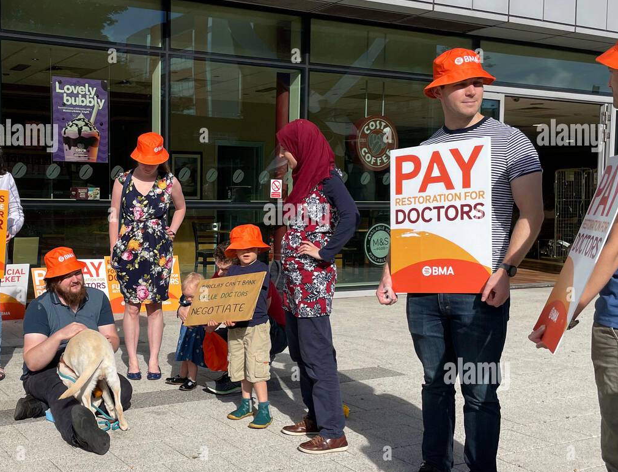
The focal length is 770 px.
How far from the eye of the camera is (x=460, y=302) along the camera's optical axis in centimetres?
366

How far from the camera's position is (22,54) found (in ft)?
29.9

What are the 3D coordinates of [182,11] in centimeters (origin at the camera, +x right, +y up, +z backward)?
(-166, 294, -1007)

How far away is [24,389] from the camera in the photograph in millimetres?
5623

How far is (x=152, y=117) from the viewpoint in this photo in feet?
32.9

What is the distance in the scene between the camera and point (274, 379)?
6.39 meters

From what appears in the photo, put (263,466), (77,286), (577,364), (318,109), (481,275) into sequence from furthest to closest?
(318,109), (577,364), (77,286), (263,466), (481,275)

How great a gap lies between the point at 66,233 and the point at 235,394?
4465 millimetres

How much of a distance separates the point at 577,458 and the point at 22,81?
7.40 metres

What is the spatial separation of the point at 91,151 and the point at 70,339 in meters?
5.15

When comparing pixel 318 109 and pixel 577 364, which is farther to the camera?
pixel 318 109

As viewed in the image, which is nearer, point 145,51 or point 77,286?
point 77,286

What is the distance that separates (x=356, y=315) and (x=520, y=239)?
6.45 m

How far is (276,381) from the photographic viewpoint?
6352 millimetres

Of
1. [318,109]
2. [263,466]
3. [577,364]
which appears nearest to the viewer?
[263,466]

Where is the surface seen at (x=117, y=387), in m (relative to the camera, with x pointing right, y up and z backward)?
(-1.21, -0.95, -4.80)

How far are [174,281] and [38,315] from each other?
4818 mm

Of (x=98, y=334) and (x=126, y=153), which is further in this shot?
(x=126, y=153)

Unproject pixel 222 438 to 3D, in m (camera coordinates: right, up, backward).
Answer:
(-0.55, -1.28, -4.84)

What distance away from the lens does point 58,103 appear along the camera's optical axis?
9.41m

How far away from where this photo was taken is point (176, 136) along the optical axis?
33.6ft

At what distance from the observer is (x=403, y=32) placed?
11.7 meters

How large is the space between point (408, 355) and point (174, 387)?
97.5 inches
